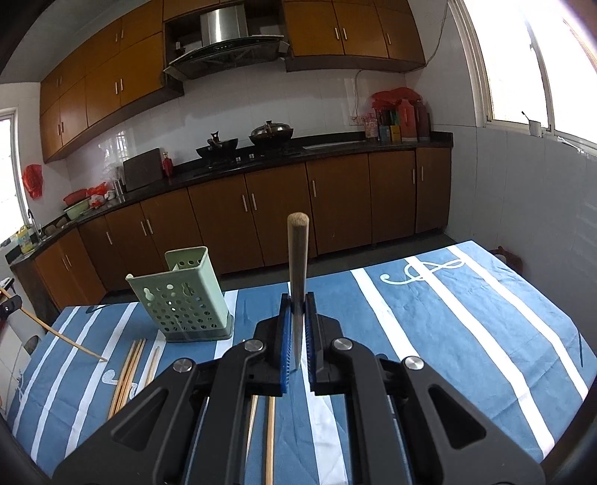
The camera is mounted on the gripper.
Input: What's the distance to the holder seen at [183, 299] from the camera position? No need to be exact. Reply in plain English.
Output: About 0.3 m.
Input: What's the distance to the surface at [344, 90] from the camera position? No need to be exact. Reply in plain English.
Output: About 1.7 m.
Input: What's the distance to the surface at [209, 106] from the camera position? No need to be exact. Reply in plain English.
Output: About 1.6 m.
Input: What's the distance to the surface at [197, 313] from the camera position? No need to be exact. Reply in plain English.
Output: About 0.3 m.
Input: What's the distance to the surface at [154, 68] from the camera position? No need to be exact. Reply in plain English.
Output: About 1.1 m.
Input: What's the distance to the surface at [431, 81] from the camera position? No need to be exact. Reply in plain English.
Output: About 1.3 m.
